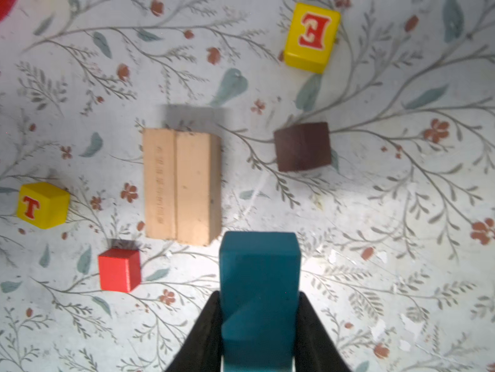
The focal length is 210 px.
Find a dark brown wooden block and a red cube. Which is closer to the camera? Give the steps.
Dark brown wooden block: at (302, 144), depth ≈ 14.0 cm
Red cube: at (119, 265), depth ≈ 18.0 cm
Comparison: 14.0 < 18.0
Closer: dark brown wooden block
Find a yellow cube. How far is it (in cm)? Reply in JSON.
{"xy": [44, 201], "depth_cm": 17.7}
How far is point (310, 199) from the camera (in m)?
0.164
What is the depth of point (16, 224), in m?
0.210
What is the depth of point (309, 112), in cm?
15.5
